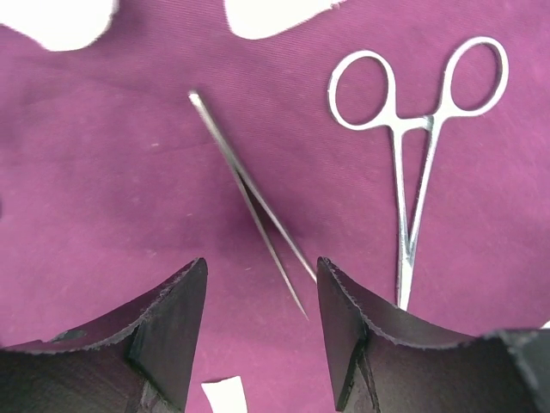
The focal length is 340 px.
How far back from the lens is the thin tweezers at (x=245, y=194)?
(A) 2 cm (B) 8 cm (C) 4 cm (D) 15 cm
(D)
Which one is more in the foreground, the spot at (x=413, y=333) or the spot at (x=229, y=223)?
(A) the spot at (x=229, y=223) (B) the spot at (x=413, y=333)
(B)
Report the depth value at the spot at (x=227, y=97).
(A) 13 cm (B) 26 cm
(A)
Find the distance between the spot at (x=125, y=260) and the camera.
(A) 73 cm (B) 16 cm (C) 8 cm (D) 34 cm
(B)
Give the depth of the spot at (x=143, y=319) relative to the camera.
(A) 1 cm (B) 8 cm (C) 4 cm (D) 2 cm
(B)
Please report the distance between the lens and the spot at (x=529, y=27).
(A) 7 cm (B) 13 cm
(B)
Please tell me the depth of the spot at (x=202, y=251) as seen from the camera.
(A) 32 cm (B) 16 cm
(B)
